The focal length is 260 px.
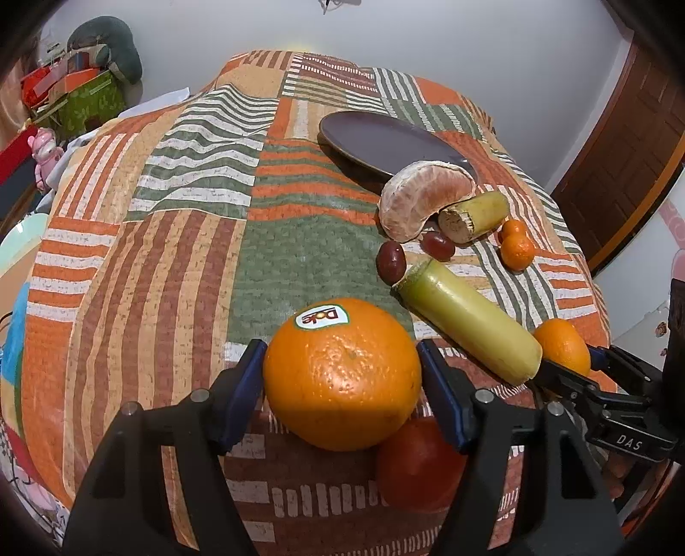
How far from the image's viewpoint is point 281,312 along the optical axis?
0.461ft

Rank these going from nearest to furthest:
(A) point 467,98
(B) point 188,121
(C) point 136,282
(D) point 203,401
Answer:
(D) point 203,401 < (C) point 136,282 < (B) point 188,121 < (A) point 467,98

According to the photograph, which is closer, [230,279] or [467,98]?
[230,279]

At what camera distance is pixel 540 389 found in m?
0.14

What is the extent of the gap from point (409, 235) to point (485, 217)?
8.0 cm

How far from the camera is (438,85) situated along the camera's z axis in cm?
51.3

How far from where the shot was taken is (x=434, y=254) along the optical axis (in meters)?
0.20

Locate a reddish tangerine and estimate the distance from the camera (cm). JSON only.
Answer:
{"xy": [420, 466], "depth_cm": 7.6}

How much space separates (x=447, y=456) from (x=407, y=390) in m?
0.03

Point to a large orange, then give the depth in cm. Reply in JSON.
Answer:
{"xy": [343, 377], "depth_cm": 8.2}

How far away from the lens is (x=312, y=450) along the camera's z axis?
0.10 meters

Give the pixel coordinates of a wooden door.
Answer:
[634,150]

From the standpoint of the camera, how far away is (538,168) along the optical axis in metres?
1.55

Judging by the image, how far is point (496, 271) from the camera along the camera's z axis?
0.21 m

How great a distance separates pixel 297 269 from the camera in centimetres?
16.3

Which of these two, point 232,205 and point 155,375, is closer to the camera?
point 155,375

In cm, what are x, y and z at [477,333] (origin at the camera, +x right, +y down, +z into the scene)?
(7.9, 3.5, 14.0)

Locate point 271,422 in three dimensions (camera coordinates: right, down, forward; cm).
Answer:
(-3.3, 6.7, 10.4)

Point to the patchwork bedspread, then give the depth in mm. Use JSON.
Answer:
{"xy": [171, 257], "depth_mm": 141}

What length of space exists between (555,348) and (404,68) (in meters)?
1.44

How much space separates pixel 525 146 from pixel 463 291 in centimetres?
198.4
